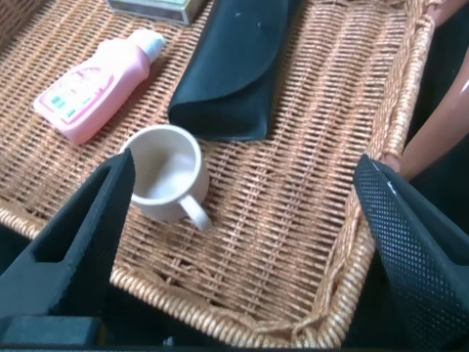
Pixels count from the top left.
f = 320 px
**Question:** If this image were displayed normally, would the cup @ 162,182 show up on the right or left half? Format: JSON
**Answer:** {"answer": "left"}

**Question:** Would sliding the pink bottle @ 82,99 a little rightward in the image bring it nearer to the black pouch @ 221,102? Format: JSON
**Answer:** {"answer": "yes"}

**Question:** If the wrist camera were rolled a full turn about its viewing axis before the shot, which side of the pink bottle @ 82,99 would the cup @ 162,182 appear on, right or left? Format: JSON
**Answer:** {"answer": "right"}

**Question:** Rejecting the object shown lower in the frame, which of the pink bottle @ 82,99 or the cup @ 162,182 would be chosen? Format: JSON
**Answer:** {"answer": "the pink bottle"}

